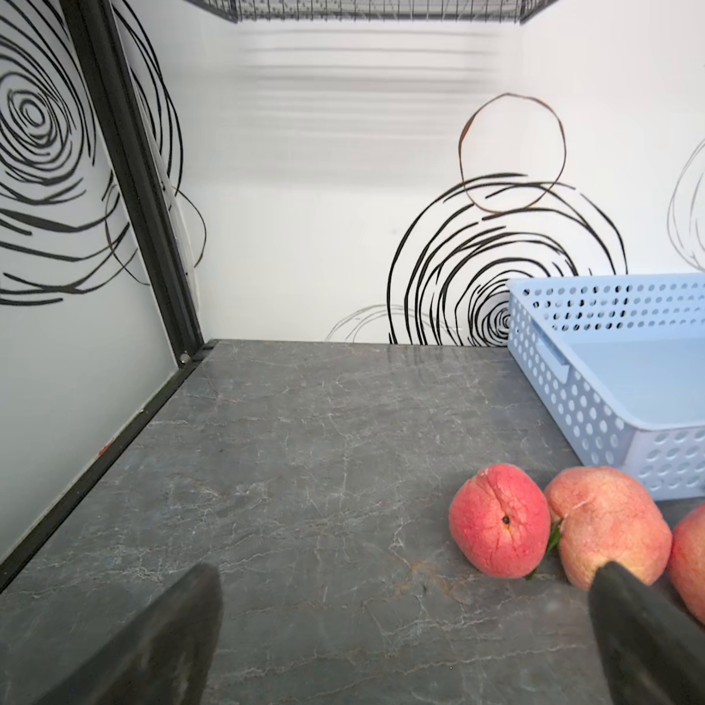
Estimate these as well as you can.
Q1. Quick check: width of the pink peach at x=499, y=527? Tell me briefly.
A1. The pink peach at x=499, y=527: about 6.0 centimetres.

Q2. Depth of the pink peach at x=499, y=527 from the viewer? Tell me briefly.
A2. Its depth is about 23.5 centimetres.

